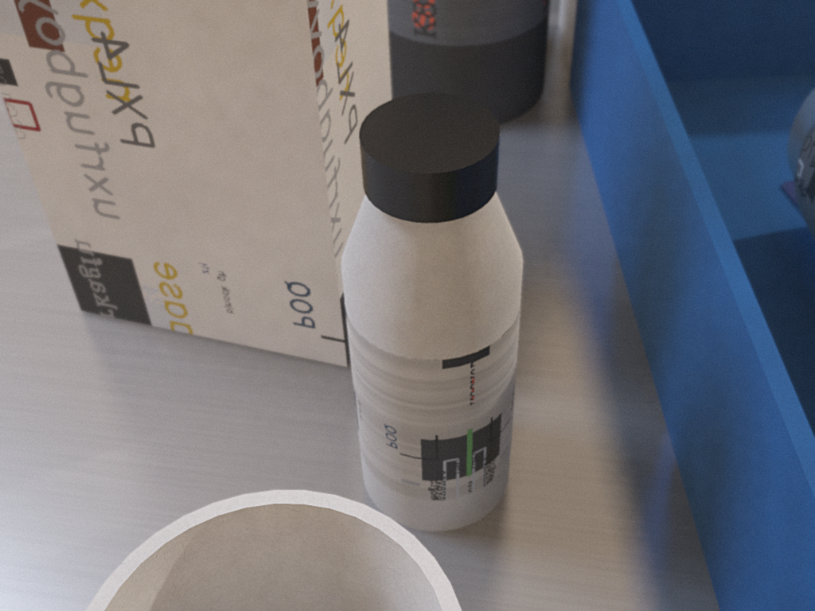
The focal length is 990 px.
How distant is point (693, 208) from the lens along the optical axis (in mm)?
264

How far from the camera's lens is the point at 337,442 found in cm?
30.2

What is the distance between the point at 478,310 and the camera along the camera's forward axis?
22.2 cm

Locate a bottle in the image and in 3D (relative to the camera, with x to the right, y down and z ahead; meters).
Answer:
[433, 312], at (0.006, 0.002, 0.220)

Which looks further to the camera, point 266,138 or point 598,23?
point 598,23

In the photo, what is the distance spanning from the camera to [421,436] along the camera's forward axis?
24.9cm

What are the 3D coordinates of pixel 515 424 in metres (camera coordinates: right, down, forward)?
(0.033, 0.037, 0.305)

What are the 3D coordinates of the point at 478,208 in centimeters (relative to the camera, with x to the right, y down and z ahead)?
(1.5, -2.1, 21.1)

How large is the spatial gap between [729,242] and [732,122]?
0.182m

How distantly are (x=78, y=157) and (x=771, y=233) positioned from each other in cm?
24.0

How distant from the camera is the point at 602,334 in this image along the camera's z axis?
0.331 meters

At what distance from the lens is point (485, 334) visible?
22.8 cm

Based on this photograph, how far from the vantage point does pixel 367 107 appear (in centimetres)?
29.3

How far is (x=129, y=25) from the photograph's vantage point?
0.254 metres

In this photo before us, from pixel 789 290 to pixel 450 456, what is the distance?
0.152 metres

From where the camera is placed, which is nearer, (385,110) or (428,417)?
(385,110)

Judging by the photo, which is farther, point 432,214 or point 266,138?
point 266,138

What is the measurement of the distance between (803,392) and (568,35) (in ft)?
0.710
